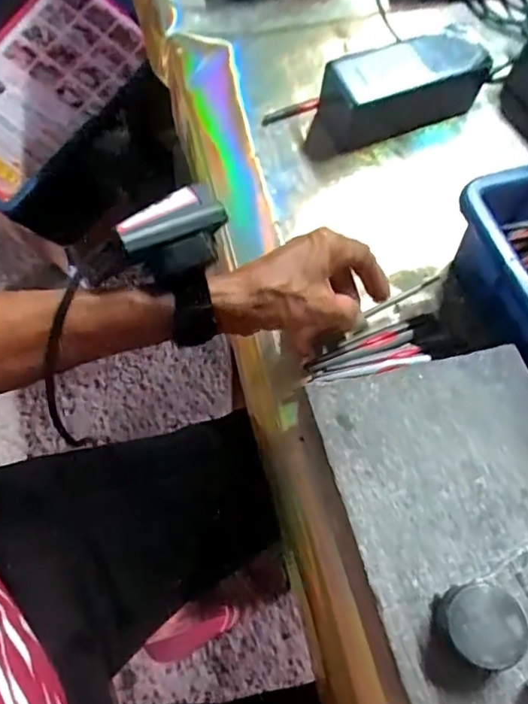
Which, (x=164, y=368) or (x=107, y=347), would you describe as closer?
(x=107, y=347)

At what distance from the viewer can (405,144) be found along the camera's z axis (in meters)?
0.503

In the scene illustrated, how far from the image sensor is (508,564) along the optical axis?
31.2cm

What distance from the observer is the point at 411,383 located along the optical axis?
35.4 cm

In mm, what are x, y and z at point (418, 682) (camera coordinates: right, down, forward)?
(76, 163, 288)

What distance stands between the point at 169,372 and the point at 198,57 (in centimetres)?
56.6

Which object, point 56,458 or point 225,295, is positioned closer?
point 225,295

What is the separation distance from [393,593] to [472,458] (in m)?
0.089

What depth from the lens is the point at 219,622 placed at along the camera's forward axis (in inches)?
31.05

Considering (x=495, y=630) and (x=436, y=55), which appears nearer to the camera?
(x=495, y=630)

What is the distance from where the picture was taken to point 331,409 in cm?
34.4

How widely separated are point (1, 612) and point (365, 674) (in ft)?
0.781

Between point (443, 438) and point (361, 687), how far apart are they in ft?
0.605

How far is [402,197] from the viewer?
52.8cm

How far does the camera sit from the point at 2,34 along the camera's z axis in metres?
0.922

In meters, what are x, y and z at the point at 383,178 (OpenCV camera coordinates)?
(0.102, -0.149, 0.511)

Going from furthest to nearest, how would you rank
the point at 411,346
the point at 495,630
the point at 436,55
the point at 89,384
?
the point at 89,384, the point at 436,55, the point at 411,346, the point at 495,630

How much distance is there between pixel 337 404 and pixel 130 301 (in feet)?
0.438

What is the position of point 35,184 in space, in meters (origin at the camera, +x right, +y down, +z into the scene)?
(-0.365, -0.267, 0.911)

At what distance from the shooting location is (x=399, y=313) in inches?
17.27

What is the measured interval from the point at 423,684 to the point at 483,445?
0.430 feet

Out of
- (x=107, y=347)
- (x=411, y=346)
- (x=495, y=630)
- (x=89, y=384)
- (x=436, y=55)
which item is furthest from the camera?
(x=89, y=384)

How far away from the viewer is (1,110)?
97.8cm
